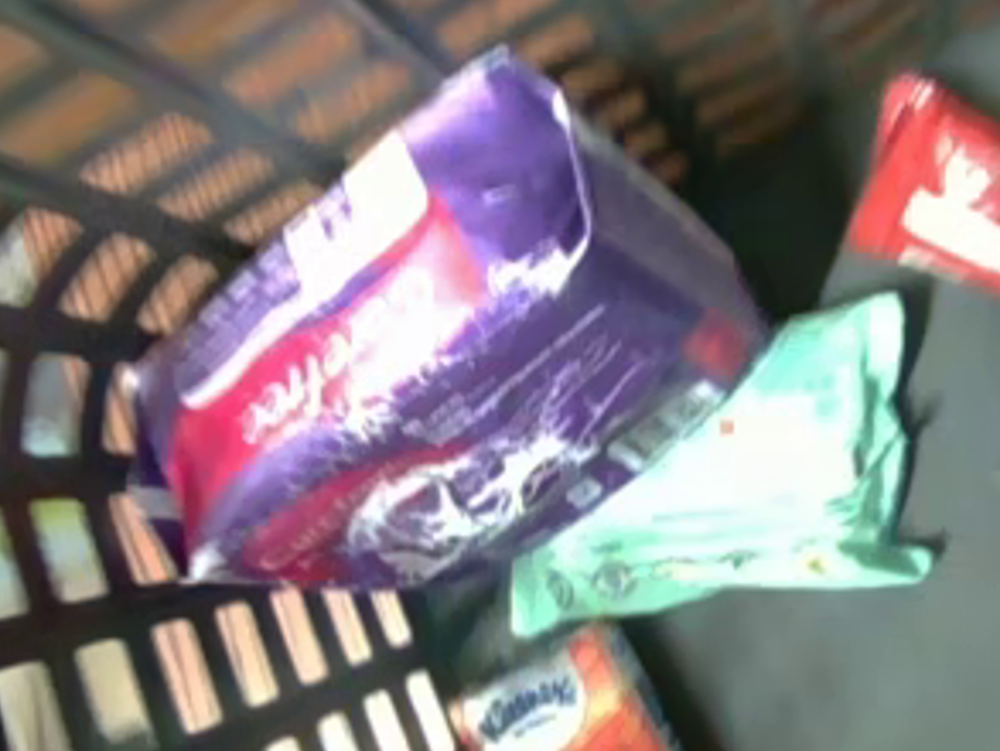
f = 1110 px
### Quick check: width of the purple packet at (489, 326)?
approx. 13.3 cm

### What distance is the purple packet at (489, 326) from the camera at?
approx. 21.9 cm

